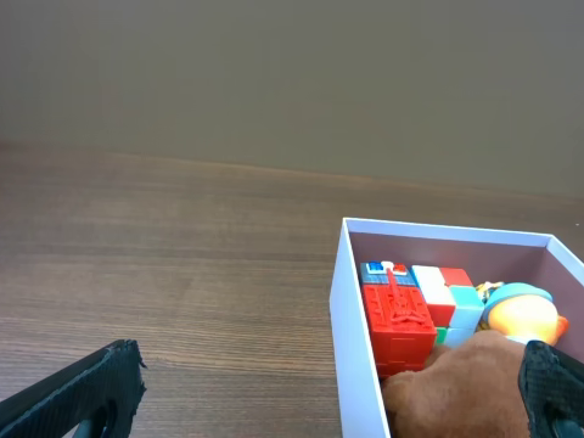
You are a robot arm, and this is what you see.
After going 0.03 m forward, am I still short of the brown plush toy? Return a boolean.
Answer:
true
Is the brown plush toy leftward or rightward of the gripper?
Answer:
right
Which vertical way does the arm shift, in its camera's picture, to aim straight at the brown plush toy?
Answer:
down
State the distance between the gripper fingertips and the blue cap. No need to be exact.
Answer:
0.26 m
